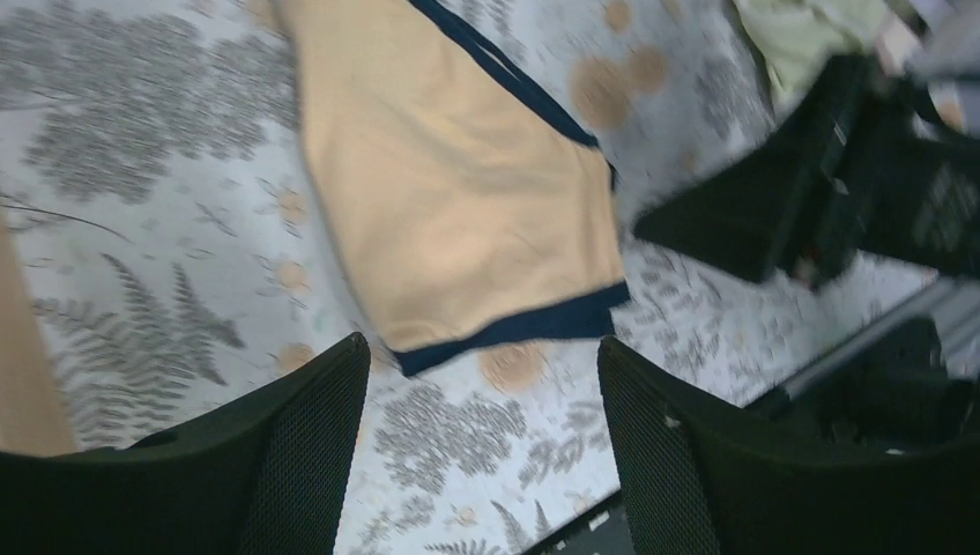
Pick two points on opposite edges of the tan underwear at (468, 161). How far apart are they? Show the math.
Real size ≈ 16.1 cm
Edge pixels: (319, 192), (592, 136)
Apparent size = √((592 - 319)² + (192 - 136)²) = 279 px
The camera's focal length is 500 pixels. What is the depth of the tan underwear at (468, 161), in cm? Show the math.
Depth = focal length · real size / apparent size = 500 · 16.1 / 279 = 28.9 cm
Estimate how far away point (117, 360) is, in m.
0.219
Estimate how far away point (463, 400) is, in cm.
27.7
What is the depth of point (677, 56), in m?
0.333
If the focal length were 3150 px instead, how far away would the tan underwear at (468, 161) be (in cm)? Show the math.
Depth = focal length · real size / apparent size = 3150 · 16.1 / 279 = 181.8 cm
